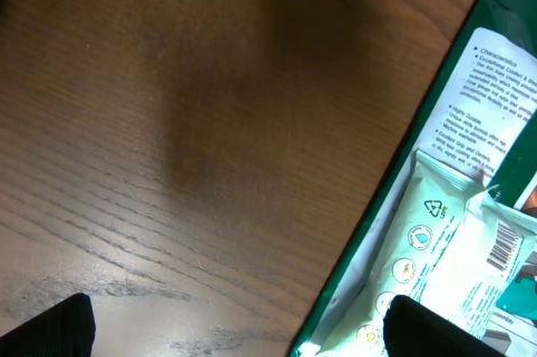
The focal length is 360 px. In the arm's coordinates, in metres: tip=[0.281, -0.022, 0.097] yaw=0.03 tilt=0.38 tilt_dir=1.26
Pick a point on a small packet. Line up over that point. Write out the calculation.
Small packet: pixel (460, 238)
Going straight down, the gripper lands at: (209, 228)
Offset right in the picture ≈ 0.129 m
Offset up in the picture ≈ 0.000 m
Picture right, in the arm's axes = (cos(yaw), sin(yaw)) = (cos(0.03), sin(0.03)) = (1.000, 0.030)
Picture up, in the arm's axes = (-sin(yaw), cos(yaw)) = (-0.030, 1.000)
Move = offset right × picture right + offset up × picture up = 0.129 × (1.000, 0.030) + 0.000 × (-0.030, 1.000) = (0.129, 0.004) m
Goal = tip + move = (0.281, -0.022) + (0.129, 0.004) = (0.410, -0.018) m
Distance to move = √(0.129² + 0.004²) = 0.129 m
Lined up to begin with (within 0.02 m)? 0.129 ≥ 0.02, so no
